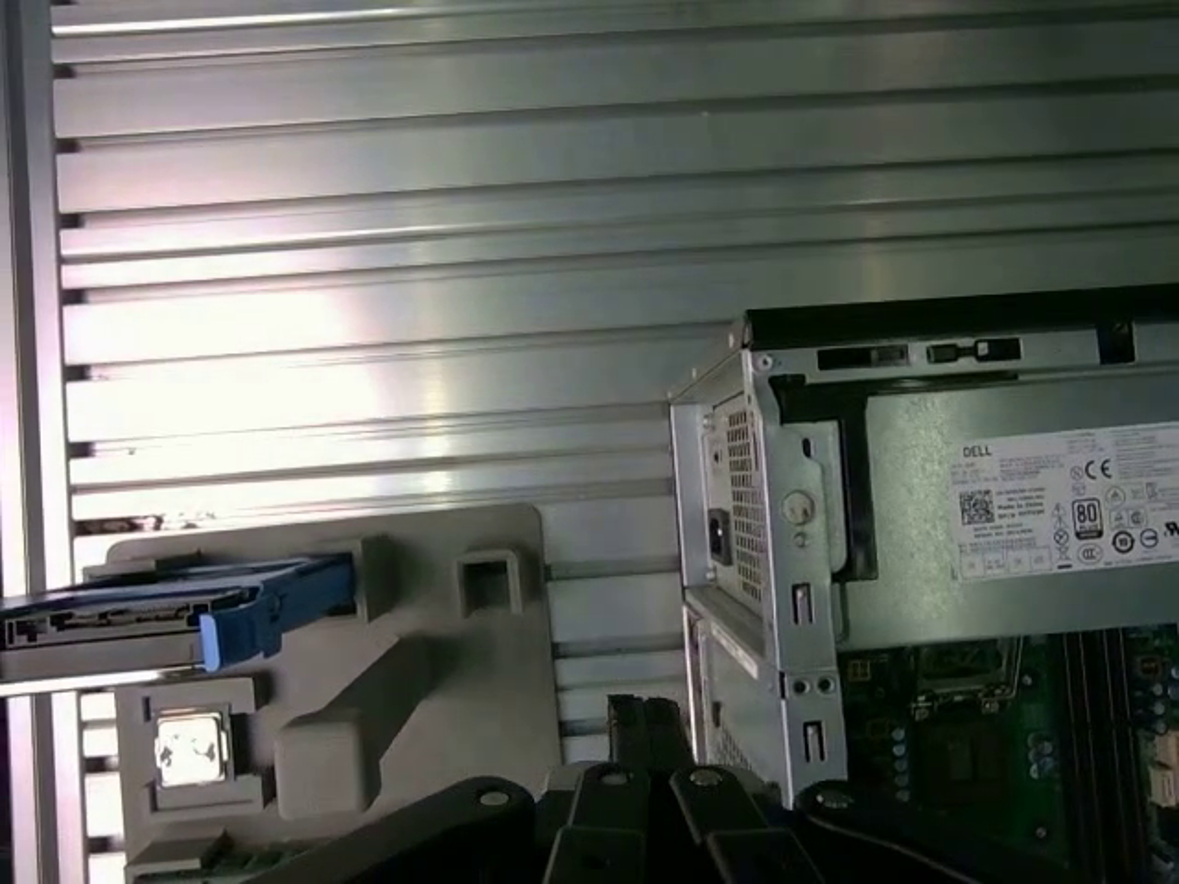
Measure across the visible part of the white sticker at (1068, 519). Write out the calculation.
Physical span ≈ 4.2 cm
Edge pixels: (1060, 434), (1073, 571)
Span in pixels = sqrt((1073 - 1060)^2 + (571 - 434)^2) = 138 px
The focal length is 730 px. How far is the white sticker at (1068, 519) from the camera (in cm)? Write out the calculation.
Distance = focal length * physical span / span in pixels = 730 * 4.2 / 138 = 22.2 cm
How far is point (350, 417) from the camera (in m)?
0.37
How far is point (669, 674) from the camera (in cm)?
37.1
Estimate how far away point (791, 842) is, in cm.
9.1
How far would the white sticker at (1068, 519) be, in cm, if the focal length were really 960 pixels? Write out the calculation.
Distance = focal length * physical span / span in pixels = 960 * 4.2 / 138 = 29.2 cm
